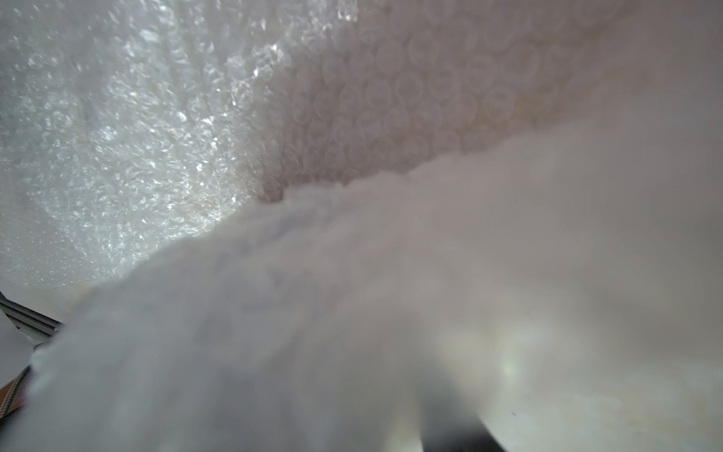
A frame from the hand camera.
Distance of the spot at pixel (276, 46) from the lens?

9.8 cm

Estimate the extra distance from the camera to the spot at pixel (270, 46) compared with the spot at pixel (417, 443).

2.8 cm

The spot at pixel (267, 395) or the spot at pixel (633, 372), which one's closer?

the spot at pixel (267, 395)

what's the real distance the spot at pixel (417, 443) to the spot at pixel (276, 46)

12.8 cm

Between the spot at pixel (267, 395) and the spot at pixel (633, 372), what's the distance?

14.1 cm

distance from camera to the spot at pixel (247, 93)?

11.0 cm

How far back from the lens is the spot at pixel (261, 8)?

9.3 cm

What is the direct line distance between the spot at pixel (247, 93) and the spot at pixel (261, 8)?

3.0 cm

